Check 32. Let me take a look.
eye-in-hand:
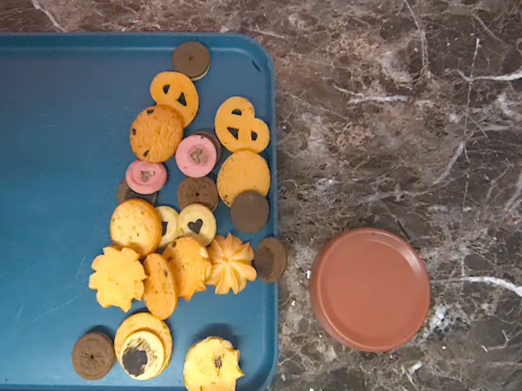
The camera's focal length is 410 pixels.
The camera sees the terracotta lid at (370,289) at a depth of 294 mm.
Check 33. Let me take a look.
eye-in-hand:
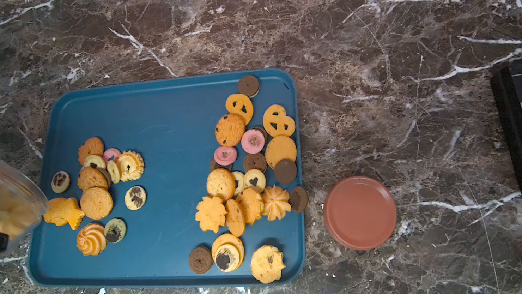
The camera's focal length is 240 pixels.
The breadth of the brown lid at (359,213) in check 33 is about 83 mm.
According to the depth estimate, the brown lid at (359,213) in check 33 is 279 mm from the camera.
